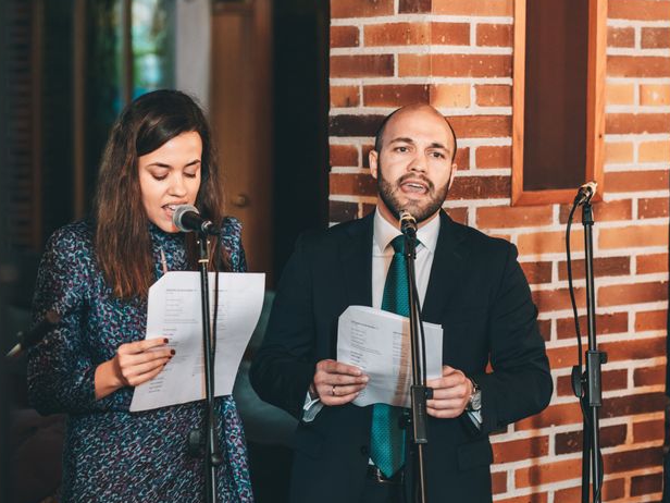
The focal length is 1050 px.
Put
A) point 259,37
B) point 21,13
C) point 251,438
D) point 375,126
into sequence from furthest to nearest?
1. point 21,13
2. point 259,37
3. point 251,438
4. point 375,126

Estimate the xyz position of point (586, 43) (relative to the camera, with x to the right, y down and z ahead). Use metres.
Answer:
(0.74, -0.61, 3.09)

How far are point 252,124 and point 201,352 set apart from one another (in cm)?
491

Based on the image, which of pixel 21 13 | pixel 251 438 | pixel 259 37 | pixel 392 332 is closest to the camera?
pixel 392 332

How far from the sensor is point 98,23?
8.30m

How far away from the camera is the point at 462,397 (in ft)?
7.36

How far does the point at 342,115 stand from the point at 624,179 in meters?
0.88

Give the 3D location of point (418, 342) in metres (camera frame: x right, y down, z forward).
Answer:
(0.16, 0.17, 2.01)

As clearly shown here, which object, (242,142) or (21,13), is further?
(21,13)

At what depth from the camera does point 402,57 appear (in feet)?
9.47

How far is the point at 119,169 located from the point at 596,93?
1.46 metres

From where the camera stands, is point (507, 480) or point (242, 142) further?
point (242, 142)

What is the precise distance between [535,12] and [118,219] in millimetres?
1387

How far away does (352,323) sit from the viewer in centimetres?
223

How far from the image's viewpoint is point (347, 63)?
303cm

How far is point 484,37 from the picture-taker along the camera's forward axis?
2.91 meters

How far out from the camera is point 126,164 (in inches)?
93.5

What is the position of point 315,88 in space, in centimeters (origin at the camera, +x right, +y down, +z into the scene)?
(-13, -110, 711)

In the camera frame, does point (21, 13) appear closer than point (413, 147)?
No

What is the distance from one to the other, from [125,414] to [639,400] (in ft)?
5.58

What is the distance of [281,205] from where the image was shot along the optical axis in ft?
23.9

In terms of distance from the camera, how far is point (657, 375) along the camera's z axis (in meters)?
3.31

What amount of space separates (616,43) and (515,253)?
0.95 m
